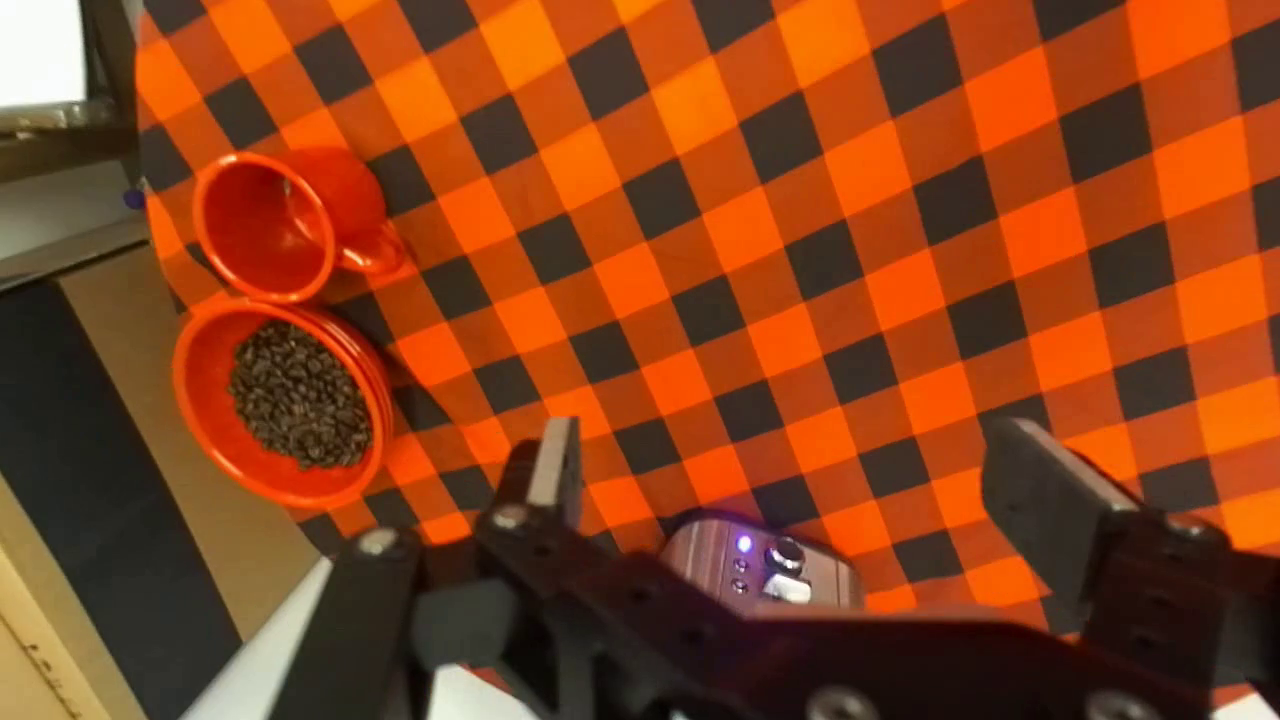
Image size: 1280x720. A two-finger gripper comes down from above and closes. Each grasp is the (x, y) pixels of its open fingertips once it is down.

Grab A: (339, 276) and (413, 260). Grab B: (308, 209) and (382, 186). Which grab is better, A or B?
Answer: B

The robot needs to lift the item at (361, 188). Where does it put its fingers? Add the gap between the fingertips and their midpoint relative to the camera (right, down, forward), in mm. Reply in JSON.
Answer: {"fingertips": [[319, 239], [358, 302]], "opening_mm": 47, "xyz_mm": [-200, -60, 488]}

